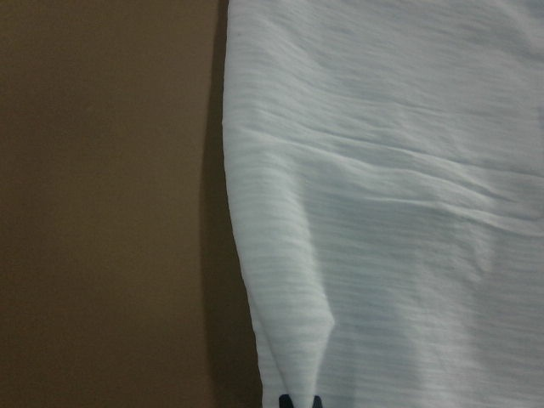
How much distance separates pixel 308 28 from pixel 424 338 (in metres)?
0.17

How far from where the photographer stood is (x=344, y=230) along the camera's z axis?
18.7cm

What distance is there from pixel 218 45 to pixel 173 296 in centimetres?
12.5

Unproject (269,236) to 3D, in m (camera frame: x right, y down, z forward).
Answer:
(-0.001, 0.013, 0.167)

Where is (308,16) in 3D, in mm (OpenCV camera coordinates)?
(19, -101, 210)

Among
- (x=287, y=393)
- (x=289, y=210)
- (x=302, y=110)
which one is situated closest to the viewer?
(x=287, y=393)

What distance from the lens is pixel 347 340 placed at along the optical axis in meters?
0.18

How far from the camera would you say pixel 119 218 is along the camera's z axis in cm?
17.3

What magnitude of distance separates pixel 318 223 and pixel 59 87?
135 millimetres

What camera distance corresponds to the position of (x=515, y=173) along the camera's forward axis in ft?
0.69

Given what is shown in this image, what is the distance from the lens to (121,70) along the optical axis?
0.618ft

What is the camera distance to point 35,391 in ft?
0.50

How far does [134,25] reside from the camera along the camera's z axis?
0.20 m

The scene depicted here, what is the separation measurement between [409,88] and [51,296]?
198 millimetres

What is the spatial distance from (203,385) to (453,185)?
0.500ft

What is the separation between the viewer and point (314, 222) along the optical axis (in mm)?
184

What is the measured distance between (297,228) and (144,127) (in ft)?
0.28

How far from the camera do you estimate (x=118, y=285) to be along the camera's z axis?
0.17 m

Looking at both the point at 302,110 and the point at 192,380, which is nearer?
the point at 192,380

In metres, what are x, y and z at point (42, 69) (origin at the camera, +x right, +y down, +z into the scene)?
(-0.106, -0.063, 0.182)

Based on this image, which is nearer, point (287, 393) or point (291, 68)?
point (287, 393)

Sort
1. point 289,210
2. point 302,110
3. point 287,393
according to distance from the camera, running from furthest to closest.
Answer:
point 302,110 > point 289,210 > point 287,393

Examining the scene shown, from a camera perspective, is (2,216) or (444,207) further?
(444,207)
